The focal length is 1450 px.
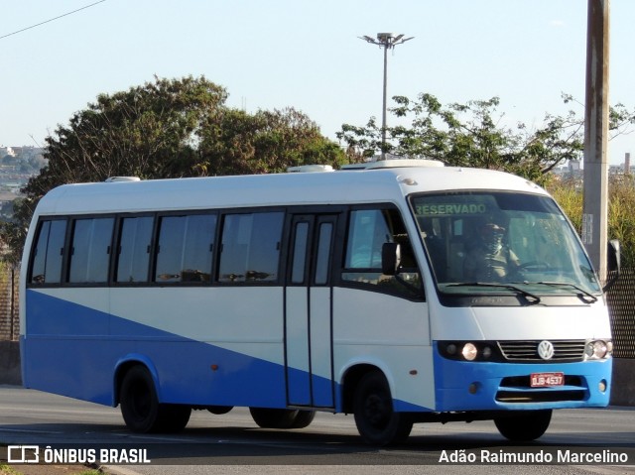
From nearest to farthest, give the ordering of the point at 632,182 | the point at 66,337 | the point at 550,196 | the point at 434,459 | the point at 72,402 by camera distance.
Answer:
the point at 434,459, the point at 550,196, the point at 66,337, the point at 72,402, the point at 632,182

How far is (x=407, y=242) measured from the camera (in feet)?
46.4

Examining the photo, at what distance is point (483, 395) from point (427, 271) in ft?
4.32

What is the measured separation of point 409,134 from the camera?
42719mm

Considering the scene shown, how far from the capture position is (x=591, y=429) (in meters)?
16.6

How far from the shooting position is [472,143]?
41.5 meters

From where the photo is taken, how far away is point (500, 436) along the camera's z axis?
15.7 metres

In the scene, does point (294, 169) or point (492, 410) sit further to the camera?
point (294, 169)

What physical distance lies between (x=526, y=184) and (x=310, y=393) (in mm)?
3132

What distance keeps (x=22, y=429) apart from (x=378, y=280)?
554 centimetres

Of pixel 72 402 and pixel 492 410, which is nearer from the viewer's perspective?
pixel 492 410

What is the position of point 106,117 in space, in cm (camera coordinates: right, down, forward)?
(-930, -530, 6388)

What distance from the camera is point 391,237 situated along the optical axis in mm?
14359

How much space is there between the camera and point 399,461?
12.8 meters

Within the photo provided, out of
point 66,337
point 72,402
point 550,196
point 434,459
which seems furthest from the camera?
point 72,402

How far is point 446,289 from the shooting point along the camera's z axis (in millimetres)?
13711

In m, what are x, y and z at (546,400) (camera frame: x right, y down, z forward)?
(2.15, 1.53, 13.63)

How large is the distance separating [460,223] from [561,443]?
2.43 meters

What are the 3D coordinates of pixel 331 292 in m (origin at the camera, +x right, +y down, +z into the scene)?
(0.15, 0.56, 14.80)

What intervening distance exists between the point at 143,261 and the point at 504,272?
521 centimetres

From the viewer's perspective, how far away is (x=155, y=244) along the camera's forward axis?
17.3 metres

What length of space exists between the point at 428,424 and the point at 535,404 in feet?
16.2
